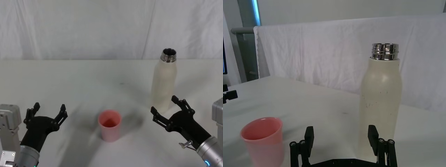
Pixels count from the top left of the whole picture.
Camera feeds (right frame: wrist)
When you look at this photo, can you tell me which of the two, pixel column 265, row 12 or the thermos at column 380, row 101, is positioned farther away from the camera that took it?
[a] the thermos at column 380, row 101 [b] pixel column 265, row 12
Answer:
b
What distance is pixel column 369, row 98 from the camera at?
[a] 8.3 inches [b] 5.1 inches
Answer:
a
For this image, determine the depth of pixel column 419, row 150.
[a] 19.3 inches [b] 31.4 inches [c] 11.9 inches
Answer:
c
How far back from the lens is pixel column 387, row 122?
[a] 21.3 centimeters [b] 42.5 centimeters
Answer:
a
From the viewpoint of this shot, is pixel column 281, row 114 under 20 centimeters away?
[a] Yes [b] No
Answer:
b
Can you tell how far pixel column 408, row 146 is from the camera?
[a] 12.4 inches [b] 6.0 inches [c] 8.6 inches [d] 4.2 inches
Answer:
a
